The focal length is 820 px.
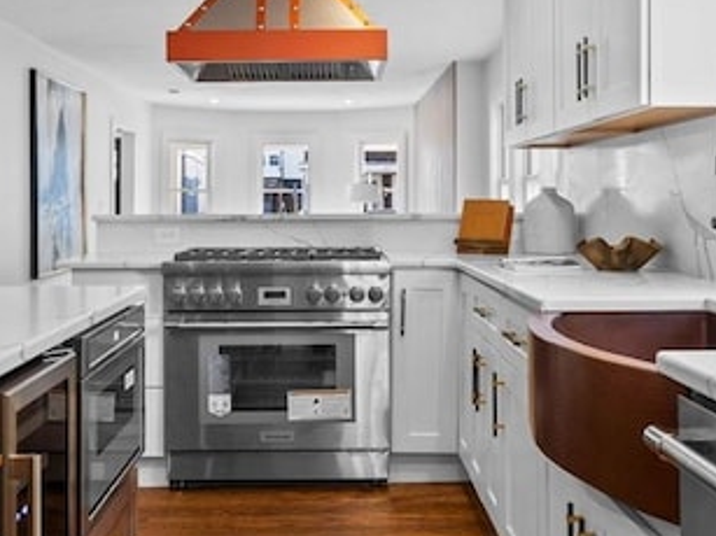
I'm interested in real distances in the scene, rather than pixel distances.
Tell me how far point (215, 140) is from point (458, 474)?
26.7 ft

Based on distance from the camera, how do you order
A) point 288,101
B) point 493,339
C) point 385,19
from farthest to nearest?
point 288,101 > point 385,19 > point 493,339

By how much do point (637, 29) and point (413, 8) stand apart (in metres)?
3.26

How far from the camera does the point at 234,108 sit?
34.9 feet

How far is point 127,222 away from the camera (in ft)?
13.3

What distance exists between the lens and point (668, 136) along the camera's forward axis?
108 inches

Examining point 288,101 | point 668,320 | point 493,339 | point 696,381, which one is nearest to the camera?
point 696,381

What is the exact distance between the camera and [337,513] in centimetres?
313

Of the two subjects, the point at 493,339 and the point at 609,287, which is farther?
the point at 493,339

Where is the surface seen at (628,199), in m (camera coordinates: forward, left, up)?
(3.13, -1.03, 0.27)

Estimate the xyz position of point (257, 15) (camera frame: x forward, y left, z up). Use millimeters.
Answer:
(3398, 430, 1083)

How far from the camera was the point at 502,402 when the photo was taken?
2.55m

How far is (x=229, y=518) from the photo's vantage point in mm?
3075

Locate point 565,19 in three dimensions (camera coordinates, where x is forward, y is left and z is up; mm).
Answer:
(2778, -713, 859)

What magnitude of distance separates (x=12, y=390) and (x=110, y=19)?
474 centimetres

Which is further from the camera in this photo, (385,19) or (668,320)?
(385,19)

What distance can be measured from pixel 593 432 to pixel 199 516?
2.05 meters

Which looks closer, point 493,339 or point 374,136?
point 493,339

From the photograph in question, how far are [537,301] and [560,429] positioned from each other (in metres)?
0.56

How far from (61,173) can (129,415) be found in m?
4.95

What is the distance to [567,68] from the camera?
2766mm

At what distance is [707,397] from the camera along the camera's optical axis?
113 centimetres

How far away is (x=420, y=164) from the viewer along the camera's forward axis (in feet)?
33.0
